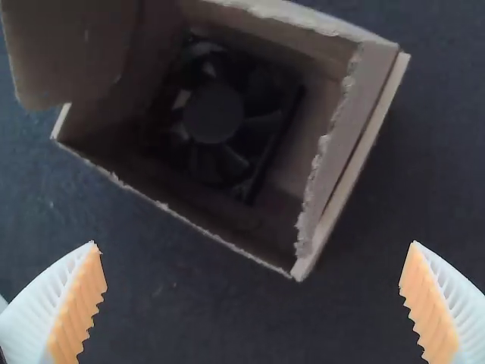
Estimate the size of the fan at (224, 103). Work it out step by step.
Actual size ≈ 9.6 cm
Edge pixels: (193, 177), (245, 55)
Apparent size = √((245 − 193)² + (177 − 55)²) = 133 px
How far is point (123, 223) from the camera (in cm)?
31.6
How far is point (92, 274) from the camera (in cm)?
11.7
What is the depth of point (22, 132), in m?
0.353
